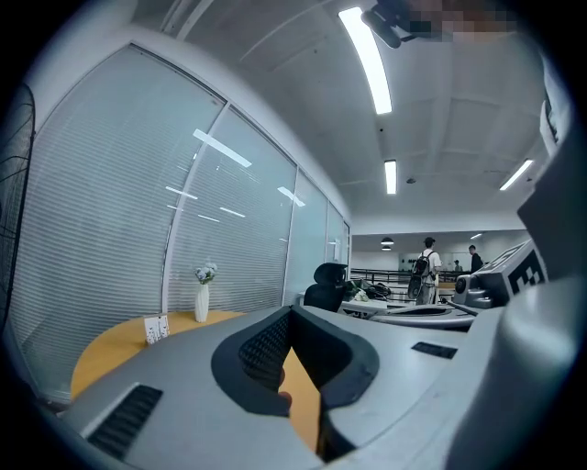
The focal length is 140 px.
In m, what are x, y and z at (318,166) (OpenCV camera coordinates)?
(0.475, -1.322, 2.476)

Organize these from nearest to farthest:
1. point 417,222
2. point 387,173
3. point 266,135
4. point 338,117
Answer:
point 266,135, point 338,117, point 387,173, point 417,222

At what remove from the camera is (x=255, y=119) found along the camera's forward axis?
3.880ft

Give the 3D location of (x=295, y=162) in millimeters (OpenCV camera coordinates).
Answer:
(25, -992, 1767)

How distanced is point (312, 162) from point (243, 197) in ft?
5.512

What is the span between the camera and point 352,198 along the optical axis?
440.4 centimetres

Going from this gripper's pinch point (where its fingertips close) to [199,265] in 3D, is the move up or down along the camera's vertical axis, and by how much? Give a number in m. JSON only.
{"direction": "down", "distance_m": 0.148}

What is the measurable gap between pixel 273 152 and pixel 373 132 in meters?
2.307

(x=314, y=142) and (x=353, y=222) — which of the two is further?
(x=353, y=222)

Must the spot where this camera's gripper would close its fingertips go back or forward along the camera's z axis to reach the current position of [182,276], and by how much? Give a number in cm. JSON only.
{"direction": "forward", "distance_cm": 58.8}

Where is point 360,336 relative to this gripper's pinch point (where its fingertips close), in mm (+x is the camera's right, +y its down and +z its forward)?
(23, -6, -58)

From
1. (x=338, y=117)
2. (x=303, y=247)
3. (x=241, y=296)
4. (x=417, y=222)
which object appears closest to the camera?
(x=241, y=296)

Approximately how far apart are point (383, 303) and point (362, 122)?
3.058 metres

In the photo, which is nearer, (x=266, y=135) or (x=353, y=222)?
(x=266, y=135)

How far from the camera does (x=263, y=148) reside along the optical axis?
51.39 inches

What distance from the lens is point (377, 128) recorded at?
85.10 inches

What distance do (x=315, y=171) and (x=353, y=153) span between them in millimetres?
1402

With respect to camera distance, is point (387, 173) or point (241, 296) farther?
point (387, 173)

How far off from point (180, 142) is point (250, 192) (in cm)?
67.4

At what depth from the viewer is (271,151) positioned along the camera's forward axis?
1394 mm

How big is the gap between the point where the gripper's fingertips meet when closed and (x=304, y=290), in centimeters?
188.8

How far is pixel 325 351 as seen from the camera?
0.062m

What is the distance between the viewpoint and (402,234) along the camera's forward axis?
148.85 inches

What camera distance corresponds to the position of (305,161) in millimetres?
2056

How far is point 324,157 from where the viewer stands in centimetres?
274.0

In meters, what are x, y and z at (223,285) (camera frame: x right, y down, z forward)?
(-0.524, 0.377, 0.927)

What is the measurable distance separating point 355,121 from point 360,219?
3002 millimetres
